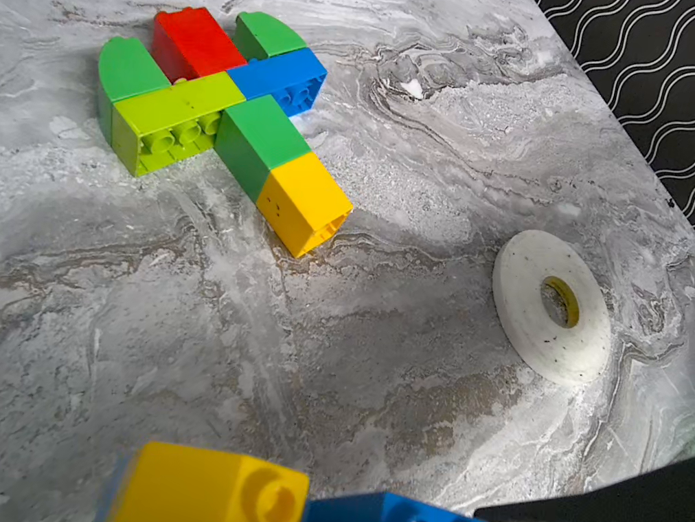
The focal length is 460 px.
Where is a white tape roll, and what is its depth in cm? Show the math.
Position in the image: (553, 306)
Edge pixels: (513, 238), (591, 380)
Size in the image = √((591 − 513)² + (380 − 238)²) = 162 px
True size ≈ 11.8 cm
Distance = focal length × true size / size in the image = 460 × 11.8 / 162 = 33.5 cm
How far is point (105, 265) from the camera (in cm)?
21.7
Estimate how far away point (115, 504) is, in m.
0.098
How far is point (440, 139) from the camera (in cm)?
37.7
